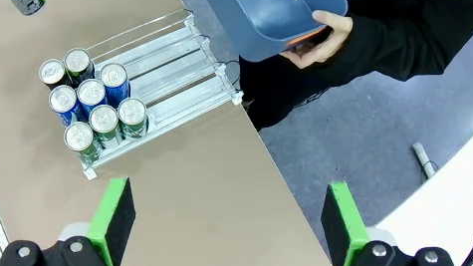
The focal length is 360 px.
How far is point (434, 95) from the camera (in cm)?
207.9
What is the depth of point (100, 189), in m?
0.689
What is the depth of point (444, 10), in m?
0.562
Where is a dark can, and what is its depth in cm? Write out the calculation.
Location: (133, 113)
Opposite edges: (119, 118), (147, 118)
Span in the image = 147 - 119 = 28 px
Physical span ≈ 5.0 cm
Depth = focal length * physical span / span in the image = 360 * 5.0 / 28 = 64.3 cm
